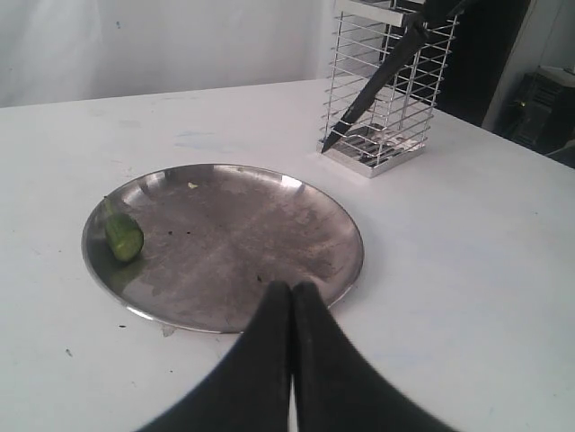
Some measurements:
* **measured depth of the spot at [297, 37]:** 1.018 meters
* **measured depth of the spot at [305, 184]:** 0.530 meters
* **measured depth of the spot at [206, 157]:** 0.607 meters
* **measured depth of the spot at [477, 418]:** 0.312 meters
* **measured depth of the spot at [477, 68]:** 1.739 meters
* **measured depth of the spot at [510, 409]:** 0.322 meters
